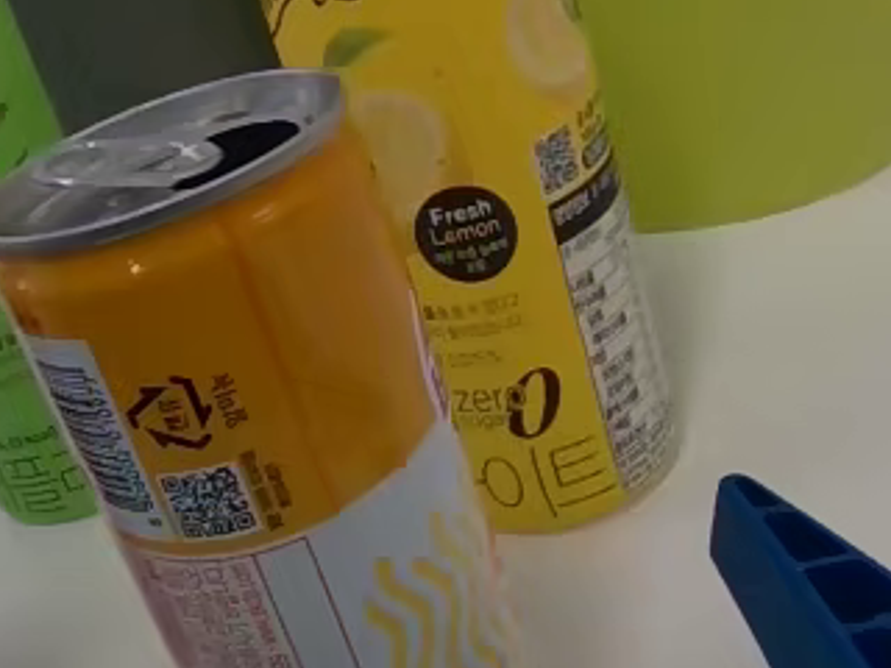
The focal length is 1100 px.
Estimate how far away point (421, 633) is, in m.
0.145
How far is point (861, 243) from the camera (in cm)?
32.0
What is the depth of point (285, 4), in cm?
21.6
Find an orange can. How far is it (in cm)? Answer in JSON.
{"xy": [299, 507], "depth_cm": 13.4}
